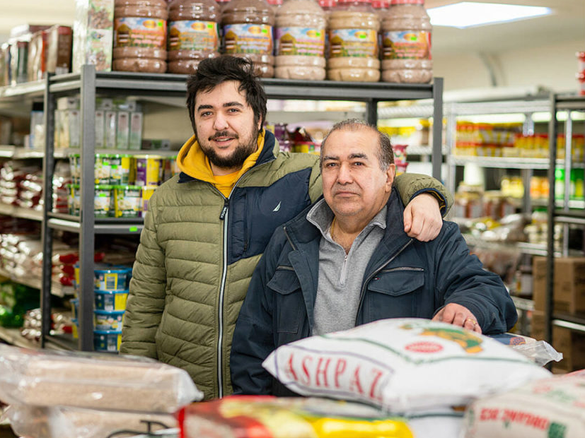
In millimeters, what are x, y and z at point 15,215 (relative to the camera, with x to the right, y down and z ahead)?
(-1734, -24, 5109)

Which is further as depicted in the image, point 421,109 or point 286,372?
point 421,109

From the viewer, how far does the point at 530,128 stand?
7570mm

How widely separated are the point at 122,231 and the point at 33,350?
75.8 inches

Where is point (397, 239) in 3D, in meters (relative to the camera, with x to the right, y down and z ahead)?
(0.28, 0.06, 2.18)

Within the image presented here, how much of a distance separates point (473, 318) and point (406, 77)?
82.5 inches

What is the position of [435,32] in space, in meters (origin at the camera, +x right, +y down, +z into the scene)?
(1.63, -2.13, 9.26)

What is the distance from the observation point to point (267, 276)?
2390 mm

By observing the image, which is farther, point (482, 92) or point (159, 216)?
point (482, 92)

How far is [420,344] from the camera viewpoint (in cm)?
148

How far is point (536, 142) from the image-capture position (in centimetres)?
722

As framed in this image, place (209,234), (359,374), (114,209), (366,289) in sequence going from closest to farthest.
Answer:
(359,374), (366,289), (209,234), (114,209)

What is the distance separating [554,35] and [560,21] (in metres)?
1.04

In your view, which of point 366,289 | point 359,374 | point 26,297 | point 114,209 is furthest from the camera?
point 26,297

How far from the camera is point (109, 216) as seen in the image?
373 cm

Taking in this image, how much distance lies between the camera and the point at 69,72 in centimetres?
415

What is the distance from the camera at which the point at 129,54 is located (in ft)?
11.8

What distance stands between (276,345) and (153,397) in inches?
30.5

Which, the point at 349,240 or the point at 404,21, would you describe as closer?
the point at 349,240

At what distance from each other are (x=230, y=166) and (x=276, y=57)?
3.90ft

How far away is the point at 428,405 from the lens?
1.44m

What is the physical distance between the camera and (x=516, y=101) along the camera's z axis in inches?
303

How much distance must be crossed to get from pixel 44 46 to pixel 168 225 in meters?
2.14
